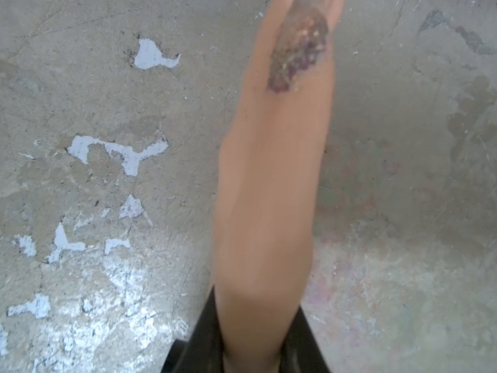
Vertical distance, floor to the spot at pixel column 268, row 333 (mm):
116
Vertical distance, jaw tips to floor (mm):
83
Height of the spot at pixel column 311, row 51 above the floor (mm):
127
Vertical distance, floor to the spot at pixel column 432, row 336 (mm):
0
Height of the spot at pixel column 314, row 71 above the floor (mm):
127
